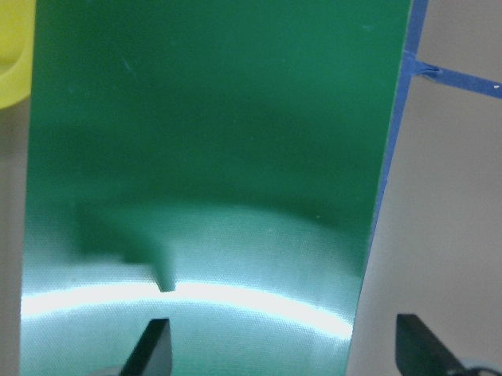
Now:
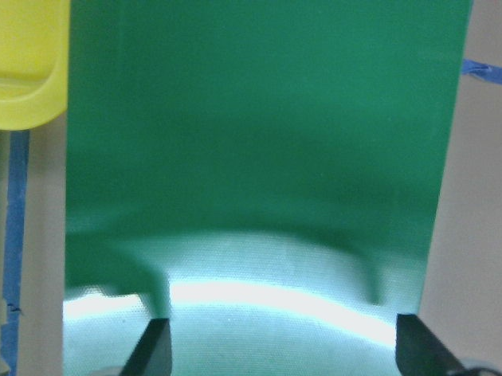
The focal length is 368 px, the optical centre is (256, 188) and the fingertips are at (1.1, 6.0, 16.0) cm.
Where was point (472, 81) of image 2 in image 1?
[425, 82]
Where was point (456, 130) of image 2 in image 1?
[409, 127]
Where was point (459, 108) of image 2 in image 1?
[412, 107]
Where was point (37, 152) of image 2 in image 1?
[5, 134]
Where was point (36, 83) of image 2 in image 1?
[4, 66]
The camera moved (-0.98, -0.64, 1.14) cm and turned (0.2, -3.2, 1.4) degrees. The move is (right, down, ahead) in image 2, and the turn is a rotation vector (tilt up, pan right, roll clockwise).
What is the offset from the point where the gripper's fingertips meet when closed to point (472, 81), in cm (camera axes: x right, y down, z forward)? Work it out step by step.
Match in image 1: (425, 82)
Lens distortion: small, but there's too little parallax to triangulate reliably
Depth ≈ 22.2 cm
Right of the camera = (x - centre x) · depth / focal length = (472 - 256) · 22.2 / 368 = 13.0 cm
Down from the camera = (y - centre y) · depth / focal length = (81 - 188) · 22.2 / 368 = -6.5 cm
Offset = (right, down, depth) - fingertips = (13.0, -6.5, 22.2) - (1.1, 6.0, 16.0) = (11.9, -12.5, 6.2) cm
Would the fingertips close on that exact spot? no
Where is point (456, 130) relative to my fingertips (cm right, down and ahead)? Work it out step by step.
Match in image 1: (409, 127)
Lens distortion: small
Without the rotation = (409, 127) rotated by (-0.2, 3.2, -1.4) degrees = (432, 123)
Parallax in x = 432 - 456 = -24 px
Pixels from centre = 432 - 256 = 176 px
Depth = (focal length · move right - pixels from centre · move ahead) / parallax = (368 · (-0.98) - 176 · 1.14) / (-24) = (-360.64 - 200.64) / (-24) = -561.28 / (-24) = 23.4 cm
Right of the camera = (x - centre x) · depth / focal length = (456 - 256) · 23.4 / 368 = 12.7 cm
Down from the camera = (y - centre y) · depth / focal length = (130 - 188) · 23.4 / 368 = -3.7 cm
Offset = (right, down, depth) - fingertips = (12.7, -3.7, 23.4) - (1.1, 6.0, 16.0) = (11.6, -9.7, 7.4) cm
Would the fingertips close on that exact spot? no
